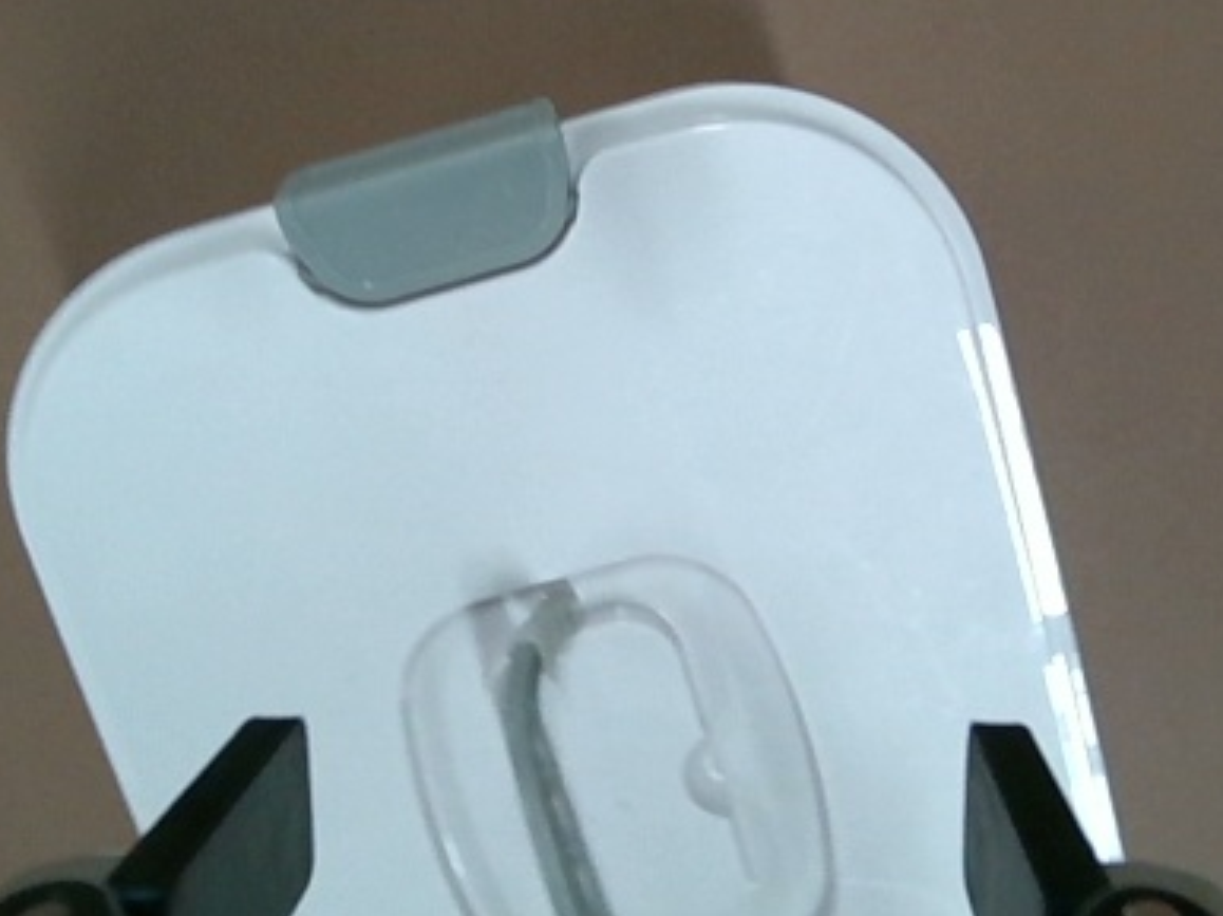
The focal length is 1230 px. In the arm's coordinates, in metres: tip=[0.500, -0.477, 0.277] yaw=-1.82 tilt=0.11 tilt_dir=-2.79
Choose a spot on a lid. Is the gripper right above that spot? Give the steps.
Lid: at (638, 385)
Spot straight below the gripper: (634, 498)
Offset right in the image ≈ 0.001 m
Offset up in the image ≈ 0.027 m
Image right, in the arm's axes = (cos(yaw), sin(yaw)) = (cos(-1.82), sin(-1.82)) = (-0.247, -0.969)
Image up, in the arm's axes = (-sin(yaw), cos(yaw)) = (0.969, -0.247)
Move = offset right * image right + offset up * image up = 0.001 * (-0.247, -0.969) + 0.027 * (0.969, -0.247) = (0.026, -0.008) m
Goal = tip + move = (0.500, -0.477) + (0.026, -0.008) = (0.526, -0.485) m
Distance to move = sqrt(0.026^2 + (-0.008)^2) = 0.027 m
Lined up (within 0.02 m)? 0.027 >= 0.02, so no
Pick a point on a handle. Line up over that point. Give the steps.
Handle: at (625, 778)
Spot straight below the gripper: (634, 498)
Offset right in the image ≈ -0.005 m
Offset up in the image ≈ -0.074 m
Image right, in the arm's axes = (cos(yaw), sin(yaw)) = (cos(-1.82), sin(-1.82)) = (-0.247, -0.969)
Image up, in the arm's axes = (-sin(yaw), cos(yaw)) = (0.969, -0.247)
Move = offset right * image right + offset up * image up = -0.005 * (-0.247, -0.969) + (-0.074) * (0.969, -0.247) = (-0.070, 0.023) m
Goal = tip + move = (0.500, -0.477) + (-0.070, 0.023) = (0.430, -0.454) m
Distance to move = sqrt((-0.070)^2 + 0.023^2) = 0.074 m
Lined up already (within 0.02 m)? 0.074 >= 0.02, so no
